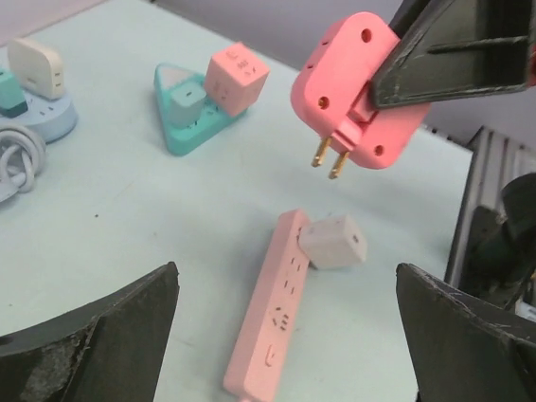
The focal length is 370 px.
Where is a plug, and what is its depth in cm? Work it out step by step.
Pixel: (329, 95)
Edges: (324, 35), (386, 166)
Size in pixels = sqrt((386 - 324)^2 + (166 - 35)^2) = 145 px
Physical size ≈ 7.1 cm
Distance = focal length * physical size / size in pixels = 370 * 7.1 / 145 = 18.1 cm
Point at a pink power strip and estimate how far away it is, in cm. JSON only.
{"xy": [255, 367], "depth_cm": 31.5}
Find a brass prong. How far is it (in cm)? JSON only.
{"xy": [324, 144], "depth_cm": 18.9}
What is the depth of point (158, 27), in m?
0.645
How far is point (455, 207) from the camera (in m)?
0.538
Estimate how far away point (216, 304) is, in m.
0.378
